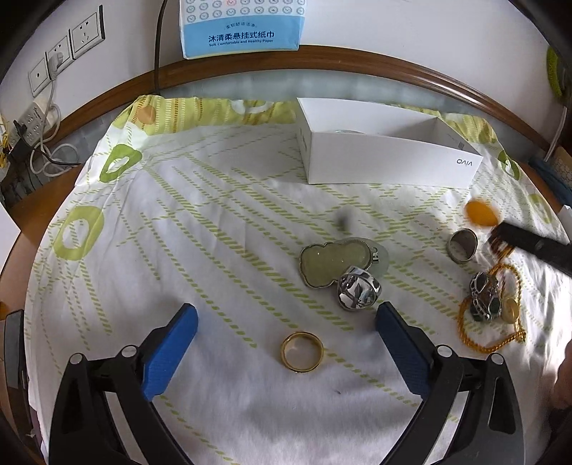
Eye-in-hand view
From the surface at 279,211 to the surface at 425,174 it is 13.9 cm.
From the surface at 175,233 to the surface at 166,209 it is 3.0 cm.
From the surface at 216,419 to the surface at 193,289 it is 7.6 cm.
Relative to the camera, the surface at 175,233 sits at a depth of 14.4 cm.
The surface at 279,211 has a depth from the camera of 15.6 cm.
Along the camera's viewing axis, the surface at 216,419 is 7.9 cm out.
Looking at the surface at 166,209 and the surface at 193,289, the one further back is the surface at 166,209.
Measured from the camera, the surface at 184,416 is 7.7 cm away.
